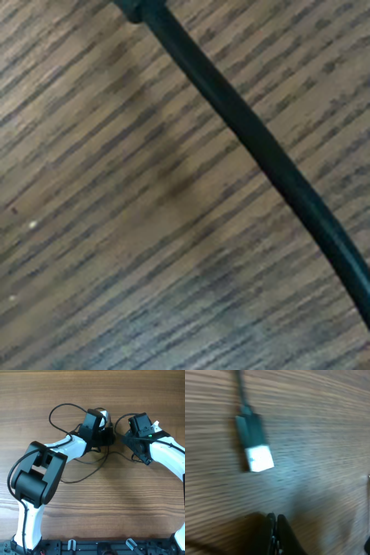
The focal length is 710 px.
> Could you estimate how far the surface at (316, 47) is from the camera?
About 10.3 centimetres.
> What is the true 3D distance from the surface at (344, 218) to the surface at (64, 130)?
About 4.2 centimetres.
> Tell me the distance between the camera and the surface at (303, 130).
About 10.5 centimetres.
